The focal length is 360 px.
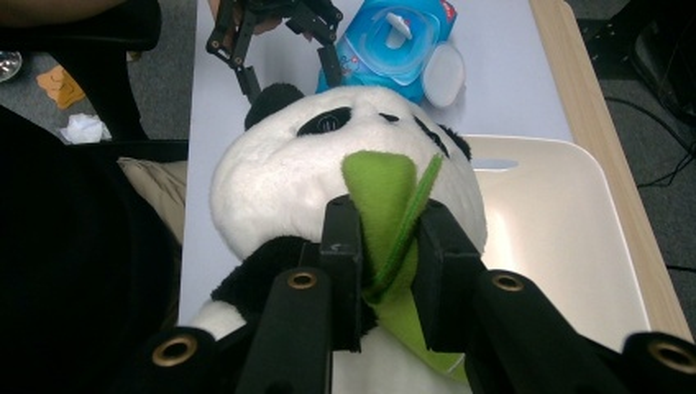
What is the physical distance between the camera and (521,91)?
1.659 feet

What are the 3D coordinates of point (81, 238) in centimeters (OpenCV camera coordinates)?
(-30.4, 4.8, 40.3)

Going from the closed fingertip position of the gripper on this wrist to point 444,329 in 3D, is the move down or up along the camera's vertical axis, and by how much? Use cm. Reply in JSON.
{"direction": "down", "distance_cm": 2.2}

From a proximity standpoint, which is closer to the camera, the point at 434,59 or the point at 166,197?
the point at 434,59

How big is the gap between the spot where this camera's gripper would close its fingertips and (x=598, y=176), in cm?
27.8

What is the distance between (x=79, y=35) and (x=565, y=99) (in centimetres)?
65.2

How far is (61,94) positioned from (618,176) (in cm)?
149.6

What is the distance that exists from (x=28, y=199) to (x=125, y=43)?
20.9 cm

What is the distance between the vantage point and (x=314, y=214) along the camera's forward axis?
0.380 feet

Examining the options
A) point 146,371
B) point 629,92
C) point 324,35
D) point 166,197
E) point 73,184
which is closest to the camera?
point 146,371

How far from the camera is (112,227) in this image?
0.437m

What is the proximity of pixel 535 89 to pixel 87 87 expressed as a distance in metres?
0.667

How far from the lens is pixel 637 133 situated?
1.327m

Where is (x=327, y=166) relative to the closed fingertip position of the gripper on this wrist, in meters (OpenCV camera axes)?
(-0.016, -0.017, 0.006)

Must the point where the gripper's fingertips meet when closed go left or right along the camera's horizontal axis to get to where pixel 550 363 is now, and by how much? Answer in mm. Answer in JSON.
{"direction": "right", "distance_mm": 20}

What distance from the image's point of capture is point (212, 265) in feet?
1.262

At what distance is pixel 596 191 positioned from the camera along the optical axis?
304 millimetres

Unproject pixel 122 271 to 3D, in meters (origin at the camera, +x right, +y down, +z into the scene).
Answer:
(-0.272, 0.090, 0.428)

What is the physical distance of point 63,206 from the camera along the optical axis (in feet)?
1.331

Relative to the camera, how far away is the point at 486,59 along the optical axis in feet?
1.699

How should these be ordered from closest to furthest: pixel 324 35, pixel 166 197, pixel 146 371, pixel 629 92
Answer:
pixel 146 371 → pixel 324 35 → pixel 166 197 → pixel 629 92

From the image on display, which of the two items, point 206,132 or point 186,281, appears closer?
point 186,281

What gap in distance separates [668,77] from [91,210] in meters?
1.844

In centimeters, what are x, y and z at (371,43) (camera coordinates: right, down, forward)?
(2.8, -17.9, 41.6)

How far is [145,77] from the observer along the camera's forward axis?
1.212 metres

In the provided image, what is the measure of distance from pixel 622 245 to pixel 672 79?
5.095ft

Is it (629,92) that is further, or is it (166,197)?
(629,92)
